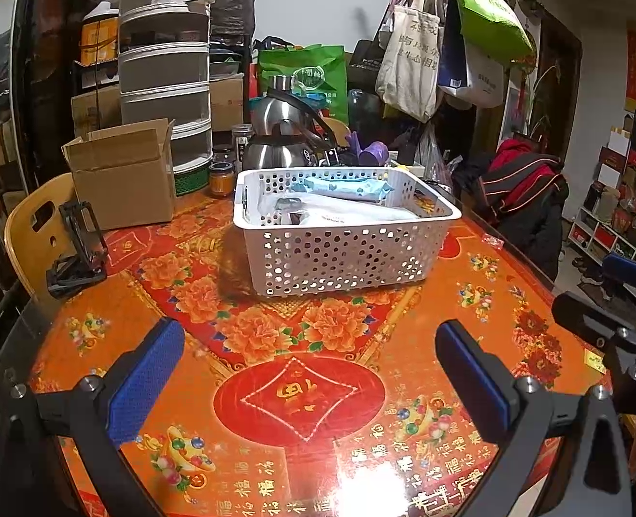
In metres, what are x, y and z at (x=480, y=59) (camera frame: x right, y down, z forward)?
(0.541, -0.630, 0.693)

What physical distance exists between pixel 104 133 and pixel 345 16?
137.8cm

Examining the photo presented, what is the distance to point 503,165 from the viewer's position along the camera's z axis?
82.8 cm

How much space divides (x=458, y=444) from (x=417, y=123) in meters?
1.08

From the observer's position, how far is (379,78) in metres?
0.87

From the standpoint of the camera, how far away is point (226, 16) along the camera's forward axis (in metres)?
0.80

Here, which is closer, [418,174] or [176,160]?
[176,160]

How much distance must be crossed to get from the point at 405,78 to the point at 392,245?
0.78 metres

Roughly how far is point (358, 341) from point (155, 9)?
0.74 m

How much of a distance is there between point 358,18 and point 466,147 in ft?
3.06

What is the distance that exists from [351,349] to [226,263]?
0.24m

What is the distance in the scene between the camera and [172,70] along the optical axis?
50.1 centimetres

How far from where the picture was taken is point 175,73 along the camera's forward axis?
1.668 ft

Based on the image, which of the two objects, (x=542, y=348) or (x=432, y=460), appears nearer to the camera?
(x=432, y=460)

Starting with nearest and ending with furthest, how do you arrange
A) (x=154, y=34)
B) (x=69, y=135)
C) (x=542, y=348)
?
(x=542, y=348) < (x=154, y=34) < (x=69, y=135)

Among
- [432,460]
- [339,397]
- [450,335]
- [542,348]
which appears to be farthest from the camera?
[542,348]

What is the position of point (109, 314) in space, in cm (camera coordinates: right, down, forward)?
(-29.4, 8.7, 34.1)

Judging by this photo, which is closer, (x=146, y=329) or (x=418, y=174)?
(x=146, y=329)

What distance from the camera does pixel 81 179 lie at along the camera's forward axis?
43.1 cm

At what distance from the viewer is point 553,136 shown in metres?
2.01

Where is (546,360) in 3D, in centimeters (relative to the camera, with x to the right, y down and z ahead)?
(32.3, 15.3, 30.9)

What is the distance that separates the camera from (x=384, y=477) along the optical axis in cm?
21.4

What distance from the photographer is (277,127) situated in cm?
53.5
